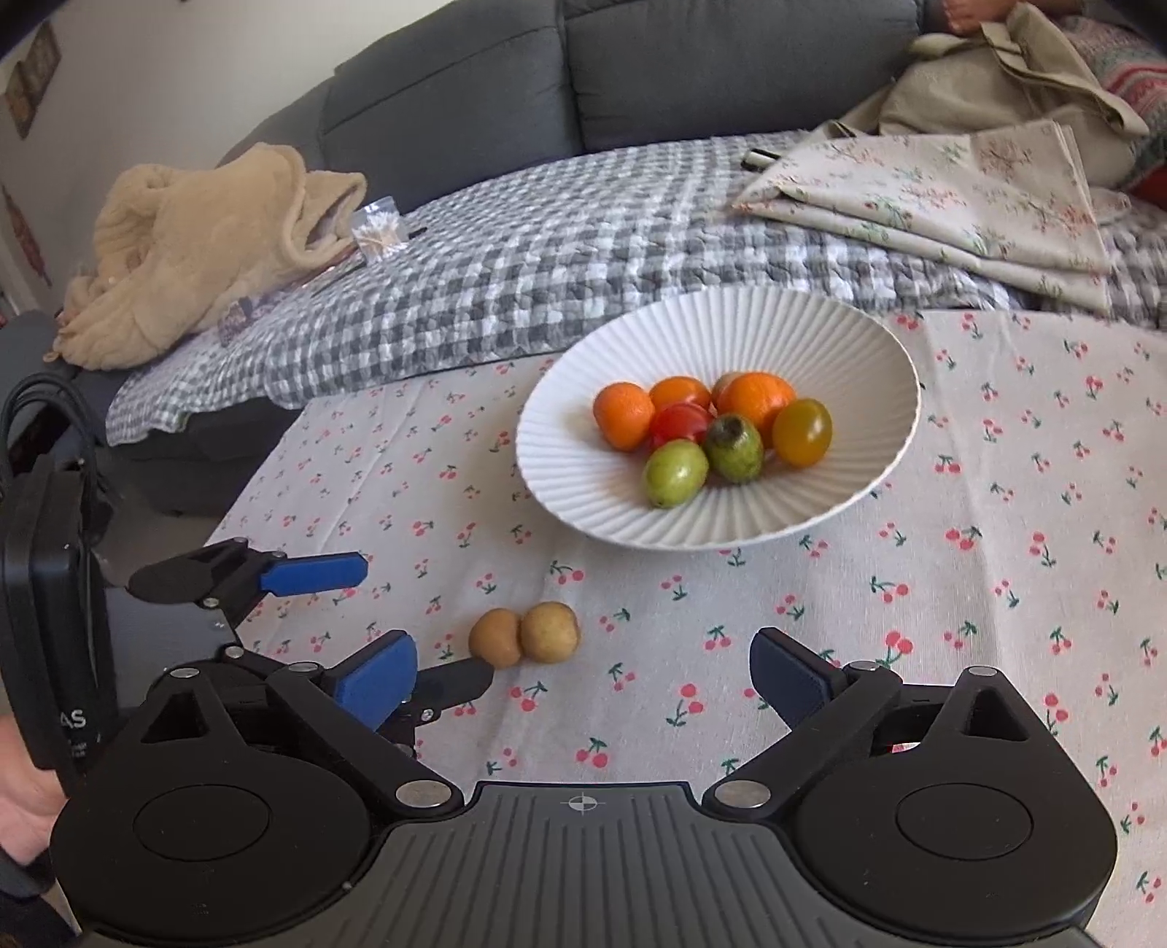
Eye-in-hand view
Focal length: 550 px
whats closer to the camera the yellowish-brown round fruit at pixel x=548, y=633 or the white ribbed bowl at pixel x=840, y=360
the yellowish-brown round fruit

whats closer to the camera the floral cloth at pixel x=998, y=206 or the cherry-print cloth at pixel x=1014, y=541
the cherry-print cloth

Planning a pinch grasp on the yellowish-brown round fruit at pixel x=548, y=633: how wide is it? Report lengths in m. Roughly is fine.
0.03 meters

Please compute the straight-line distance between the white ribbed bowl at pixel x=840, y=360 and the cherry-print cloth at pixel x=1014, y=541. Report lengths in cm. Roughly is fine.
14 centimeters

